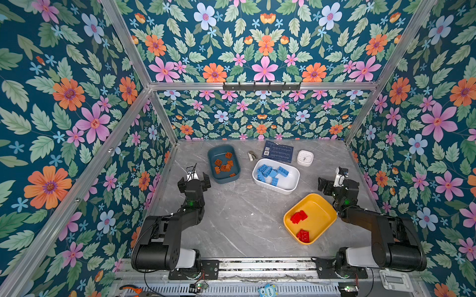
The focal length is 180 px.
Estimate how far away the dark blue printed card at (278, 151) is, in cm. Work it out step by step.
True size: about 18.7 cm
Edge pixels: (263, 148), (293, 154)
Size in the image = sqrt((293 - 263)^2 + (154 - 148)^2) = 31 px
Distance = focal length * true size / size in the image = 180 * 18.7 / 31 = 108.6 cm
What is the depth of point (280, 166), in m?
1.040
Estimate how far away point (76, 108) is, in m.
0.589
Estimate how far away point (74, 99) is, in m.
0.580
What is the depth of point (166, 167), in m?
1.142
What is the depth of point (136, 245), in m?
0.441
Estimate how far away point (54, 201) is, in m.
0.521
